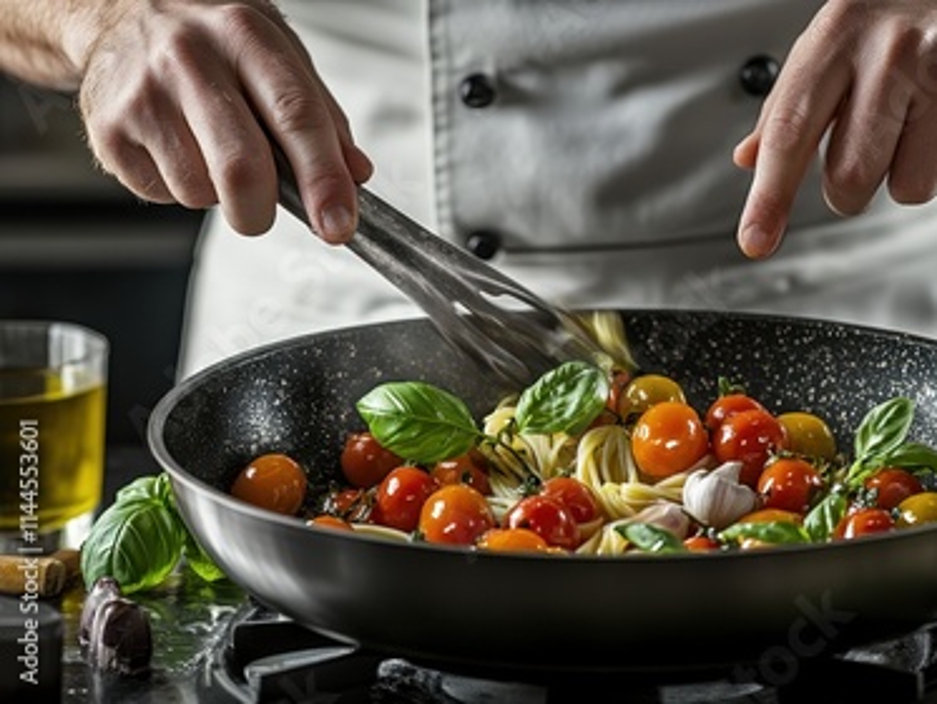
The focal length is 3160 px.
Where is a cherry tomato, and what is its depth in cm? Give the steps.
Pixel: (669, 438)
Endpoints: (641, 471), (694, 411)
Span in the image = √((694 - 641)² + (471 - 411)²) = 80 px
Actual span ≈ 2.8 cm
Distance from the camera = focal length · actual span / span in the image = 3160 · 2.8 / 80 = 110.6 cm
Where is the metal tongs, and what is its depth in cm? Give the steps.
Pixel: (460, 292)
Endpoints: (277, 167), (599, 360)
Span in the image = √((599 - 277)² + (360 - 167)²) = 375 px
Actual span ≈ 13.3 cm
Distance from the camera = focal length · actual span / span in the image = 3160 · 13.3 / 375 = 112.1 cm
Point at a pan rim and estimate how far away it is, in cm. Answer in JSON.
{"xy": [651, 556], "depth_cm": 91.1}
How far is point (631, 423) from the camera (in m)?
1.130
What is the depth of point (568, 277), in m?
1.322
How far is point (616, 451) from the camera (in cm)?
111.9
